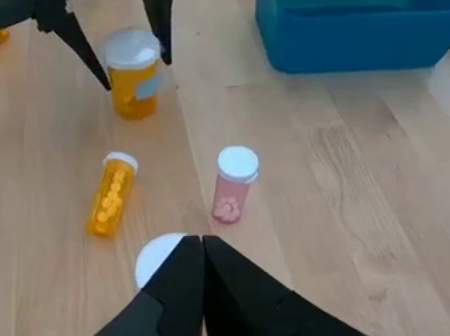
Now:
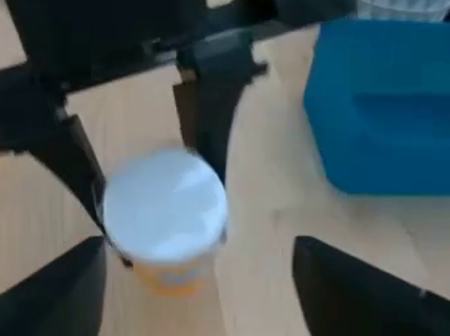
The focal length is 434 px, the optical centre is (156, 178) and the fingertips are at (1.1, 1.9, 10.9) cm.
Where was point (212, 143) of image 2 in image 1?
[162, 10]
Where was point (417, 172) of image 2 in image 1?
[332, 48]
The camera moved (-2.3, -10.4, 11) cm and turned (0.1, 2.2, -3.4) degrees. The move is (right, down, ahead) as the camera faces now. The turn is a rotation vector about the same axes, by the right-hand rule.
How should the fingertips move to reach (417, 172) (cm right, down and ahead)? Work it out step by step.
In image 1: (332, 48)
Lens distortion: small
Without the rotation = (332, 48) rotated by (-0.1, -2.2, 3.4) degrees = (320, 61)
Disparity in y = 61 - 172 = -111 px
Pixels from centre = 61 - 178 = -117 px
Depth = (focal length * move down - pixels from centre * move ahead) / disparity = (434 * (-10.4) - (-117) * 11) / (-111) = (-4513.6 - (-1287)) / (-111) = -3226.6 / (-111) = 29.1 cm
Right of the camera ≈ 17.7 cm
Down from the camera ≈ -0.4 cm
Offset = (right, down, depth) - fingertips = (17.7, -0.4, 29.1) - (1.1, 1.9, 10.9) = (16.6, -2.3, 18.2) cm
Is that point where the fingertips would close? no
